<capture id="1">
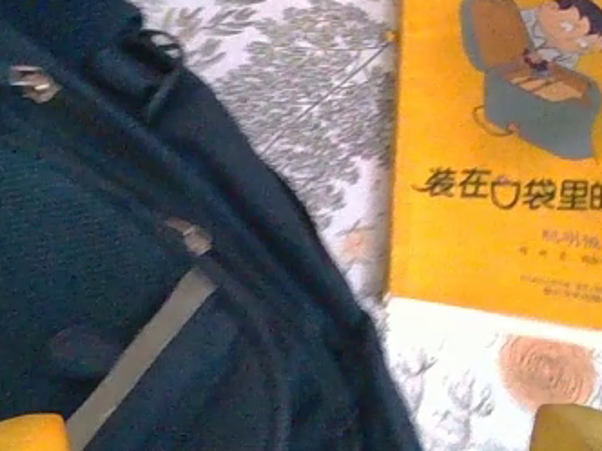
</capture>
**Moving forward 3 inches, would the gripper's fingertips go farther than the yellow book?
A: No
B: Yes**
A: No

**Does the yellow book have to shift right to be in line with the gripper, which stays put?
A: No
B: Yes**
A: No

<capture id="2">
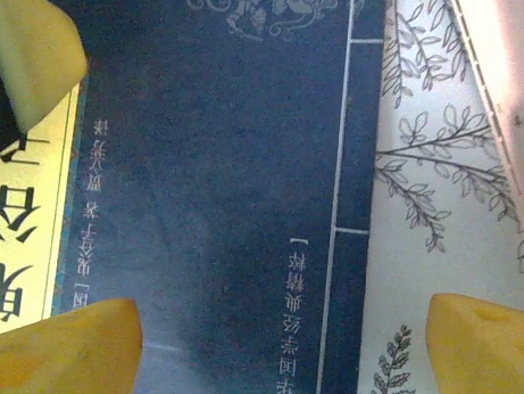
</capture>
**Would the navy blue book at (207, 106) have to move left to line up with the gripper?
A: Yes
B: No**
B: No

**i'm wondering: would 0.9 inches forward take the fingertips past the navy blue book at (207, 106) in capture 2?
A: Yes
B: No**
B: No

